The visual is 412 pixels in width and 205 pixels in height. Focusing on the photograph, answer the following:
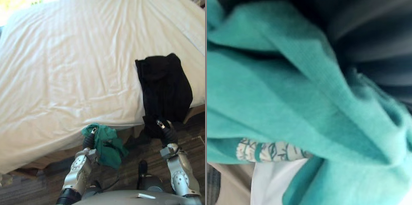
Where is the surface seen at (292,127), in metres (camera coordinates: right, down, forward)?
(-0.008, 0.012, 0.079)

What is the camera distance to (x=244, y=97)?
0.081 meters

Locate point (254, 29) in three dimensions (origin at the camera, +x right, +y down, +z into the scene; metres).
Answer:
(-0.022, -0.029, 0.068)

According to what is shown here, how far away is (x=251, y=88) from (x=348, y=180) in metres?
0.069

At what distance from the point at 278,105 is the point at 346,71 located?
36mm

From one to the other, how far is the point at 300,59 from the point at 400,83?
4.7 cm

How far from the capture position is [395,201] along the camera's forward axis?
9.3cm

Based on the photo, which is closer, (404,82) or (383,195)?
(404,82)

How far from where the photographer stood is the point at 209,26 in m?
0.074

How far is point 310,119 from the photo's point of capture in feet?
0.249

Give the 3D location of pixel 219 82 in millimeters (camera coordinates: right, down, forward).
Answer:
(-43, -9, 81)

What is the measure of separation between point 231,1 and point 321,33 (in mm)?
37

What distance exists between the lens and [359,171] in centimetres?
8.2

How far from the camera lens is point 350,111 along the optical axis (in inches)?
2.74

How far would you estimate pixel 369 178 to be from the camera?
8.5 centimetres

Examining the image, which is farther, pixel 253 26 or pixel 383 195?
pixel 383 195

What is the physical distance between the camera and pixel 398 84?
0.071 metres

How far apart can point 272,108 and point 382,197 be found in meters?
0.085

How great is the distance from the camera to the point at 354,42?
0.064 metres

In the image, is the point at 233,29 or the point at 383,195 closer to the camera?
the point at 233,29
